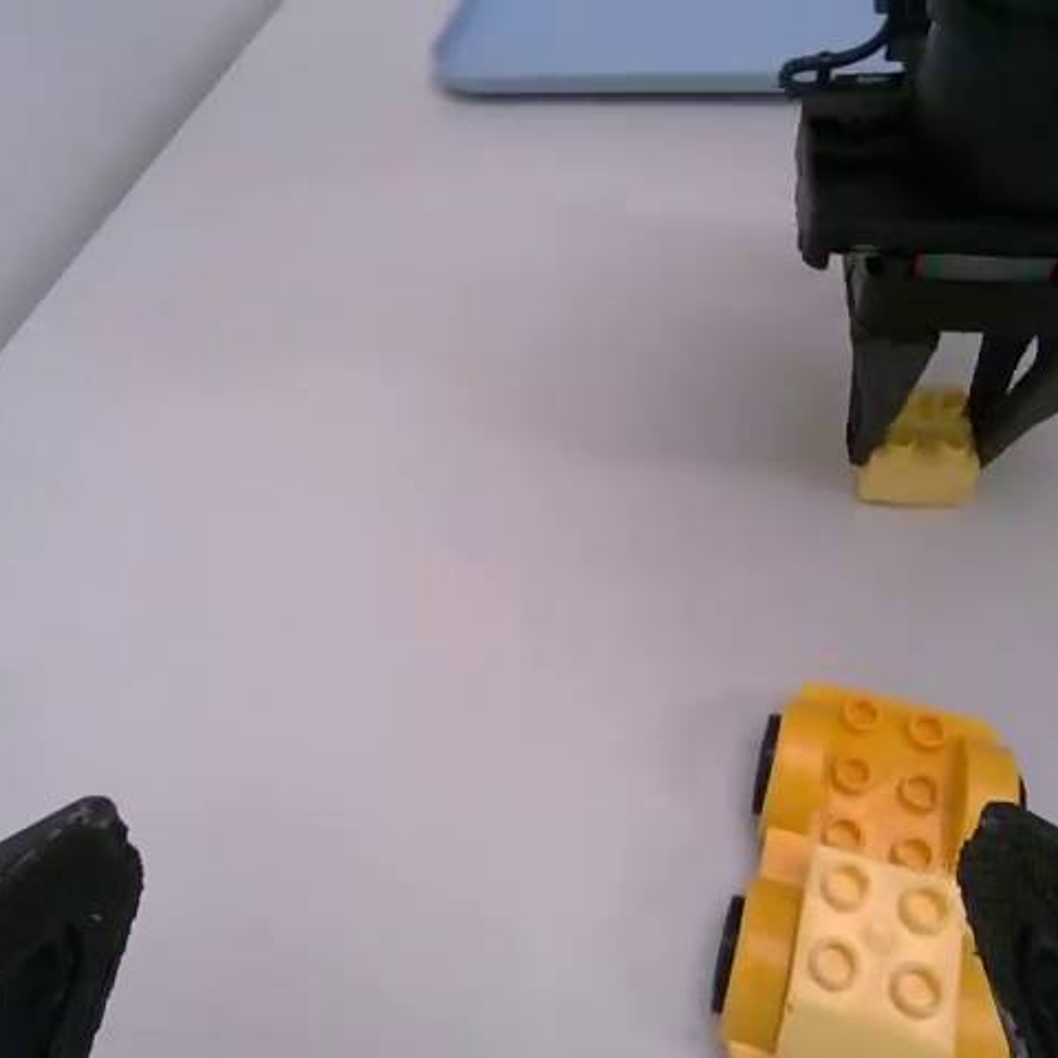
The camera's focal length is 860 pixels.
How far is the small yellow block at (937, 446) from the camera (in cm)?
24.8
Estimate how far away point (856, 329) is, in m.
0.217
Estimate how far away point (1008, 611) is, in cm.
25.5
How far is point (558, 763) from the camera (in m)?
0.247
